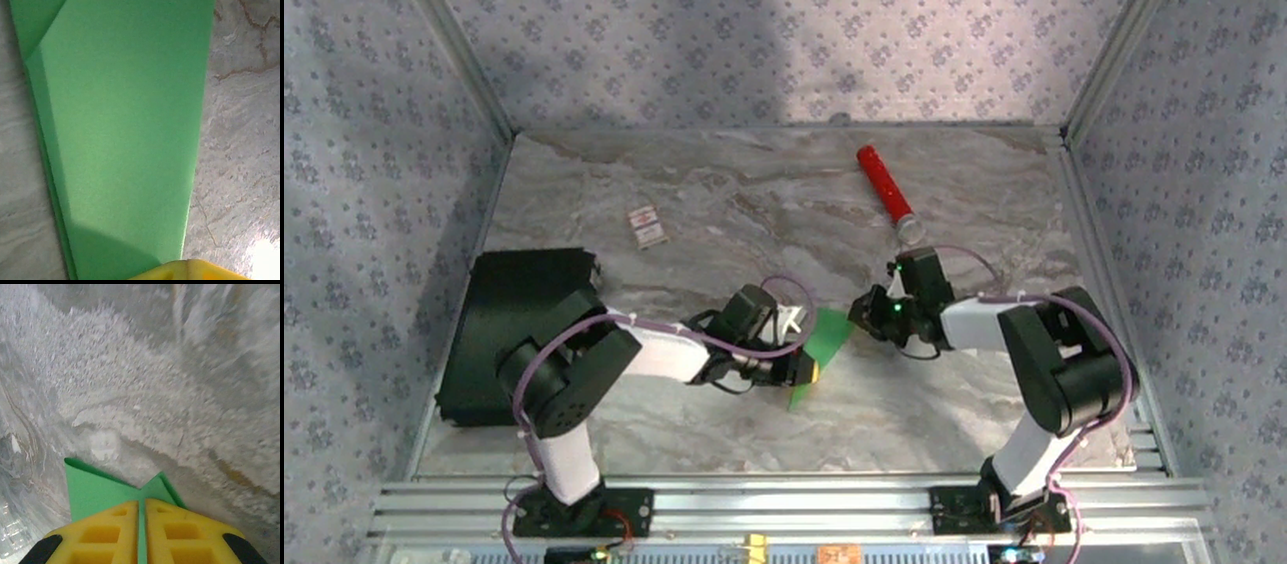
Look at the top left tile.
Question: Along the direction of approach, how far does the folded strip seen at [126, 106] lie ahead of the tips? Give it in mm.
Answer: 6 millimeters from the fingertips.

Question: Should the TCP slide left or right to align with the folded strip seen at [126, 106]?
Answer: Confirmed: left.

